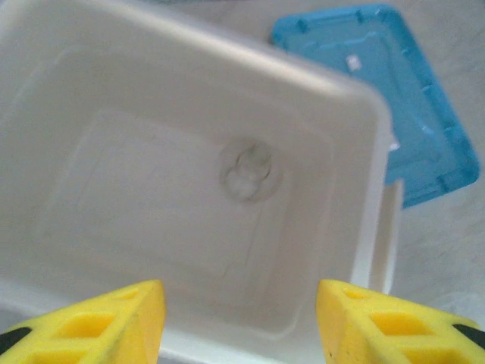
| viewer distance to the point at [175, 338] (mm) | 176 |
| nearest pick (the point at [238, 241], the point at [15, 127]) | point at [15, 127] |
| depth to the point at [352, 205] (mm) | 236 |
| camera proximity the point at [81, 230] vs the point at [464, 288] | point at [81, 230] |
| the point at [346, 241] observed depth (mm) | 224 |
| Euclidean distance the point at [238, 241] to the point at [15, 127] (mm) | 256 |
